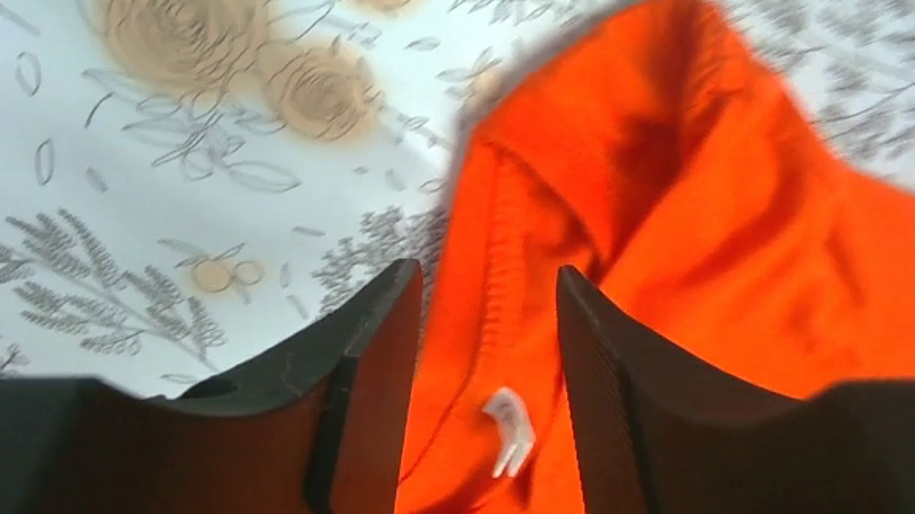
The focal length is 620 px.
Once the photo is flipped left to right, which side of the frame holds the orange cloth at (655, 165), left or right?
left

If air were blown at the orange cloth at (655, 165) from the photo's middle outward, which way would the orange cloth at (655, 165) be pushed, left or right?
right

